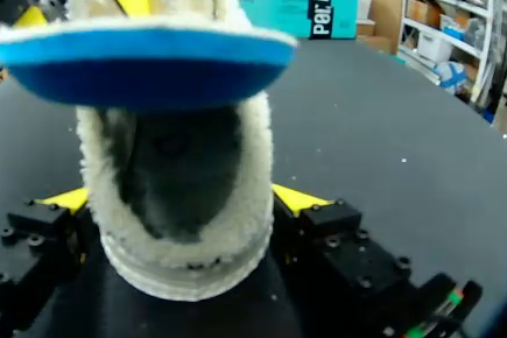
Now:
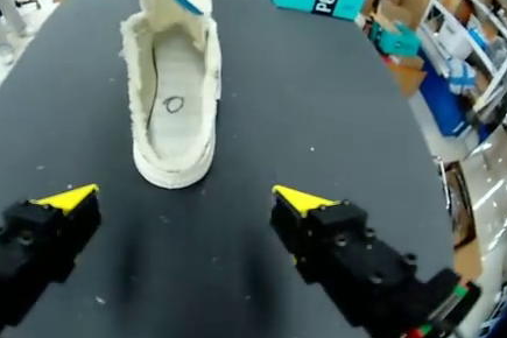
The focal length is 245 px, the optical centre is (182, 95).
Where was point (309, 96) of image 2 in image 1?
[356, 106]
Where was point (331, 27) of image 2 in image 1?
[334, 47]
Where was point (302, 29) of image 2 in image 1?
[309, 52]
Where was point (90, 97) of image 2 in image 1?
[38, 153]
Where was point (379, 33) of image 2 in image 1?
hidden
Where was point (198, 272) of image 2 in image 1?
out of view
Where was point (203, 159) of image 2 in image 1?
[261, 221]
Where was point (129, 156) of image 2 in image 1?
[99, 244]
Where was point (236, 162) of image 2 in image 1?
hidden
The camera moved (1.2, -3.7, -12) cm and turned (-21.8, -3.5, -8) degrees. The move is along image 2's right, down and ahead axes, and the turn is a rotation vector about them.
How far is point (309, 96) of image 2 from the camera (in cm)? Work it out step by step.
Match in image 1: (356, 106)
Lens distortion: too large to triangulate
Depth ~ 30.0 cm
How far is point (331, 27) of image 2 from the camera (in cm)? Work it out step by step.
Match in image 1: (334, 47)
Lens distortion: too large to triangulate
Depth ~ 43.4 cm
